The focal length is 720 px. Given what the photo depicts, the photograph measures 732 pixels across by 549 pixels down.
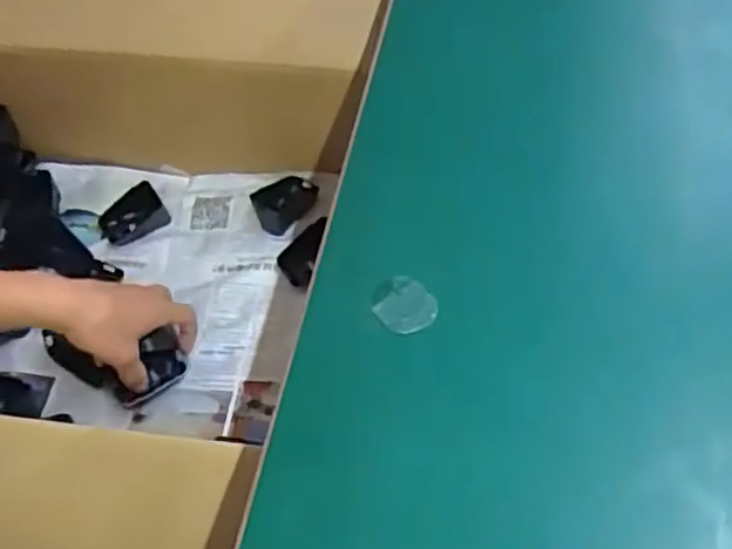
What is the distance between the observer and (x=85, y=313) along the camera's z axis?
57.1 cm

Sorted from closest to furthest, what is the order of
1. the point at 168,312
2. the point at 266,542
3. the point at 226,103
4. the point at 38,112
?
1. the point at 266,542
2. the point at 168,312
3. the point at 226,103
4. the point at 38,112

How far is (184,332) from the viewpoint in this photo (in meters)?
0.678

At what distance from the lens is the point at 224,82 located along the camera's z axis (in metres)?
0.683

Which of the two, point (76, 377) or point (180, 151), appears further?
point (180, 151)

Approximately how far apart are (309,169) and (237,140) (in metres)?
0.077

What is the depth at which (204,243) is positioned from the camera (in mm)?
775

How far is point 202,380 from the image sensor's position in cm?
67.2

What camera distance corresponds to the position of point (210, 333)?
70.4 cm

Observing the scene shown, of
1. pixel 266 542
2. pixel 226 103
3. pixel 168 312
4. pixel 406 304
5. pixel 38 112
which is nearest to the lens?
pixel 266 542

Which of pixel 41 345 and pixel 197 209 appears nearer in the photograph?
pixel 41 345

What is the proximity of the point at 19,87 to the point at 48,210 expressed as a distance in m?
0.131

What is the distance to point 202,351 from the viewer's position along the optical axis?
2.272 ft

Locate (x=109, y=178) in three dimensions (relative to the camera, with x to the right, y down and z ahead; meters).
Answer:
(-0.284, -0.105, 0.820)

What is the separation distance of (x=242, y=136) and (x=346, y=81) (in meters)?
0.139

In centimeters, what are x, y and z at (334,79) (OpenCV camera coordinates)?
(-2.7, -17.5, 65.6)

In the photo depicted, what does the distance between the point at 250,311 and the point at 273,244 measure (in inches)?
3.17

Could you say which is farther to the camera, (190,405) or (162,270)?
(162,270)

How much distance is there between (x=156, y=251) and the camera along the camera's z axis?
2.526ft

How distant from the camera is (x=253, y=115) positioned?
708mm

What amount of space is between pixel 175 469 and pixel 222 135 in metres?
0.378

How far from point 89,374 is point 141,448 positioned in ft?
0.845

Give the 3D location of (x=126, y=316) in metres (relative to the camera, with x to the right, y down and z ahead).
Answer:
(-0.193, 0.034, 0.590)
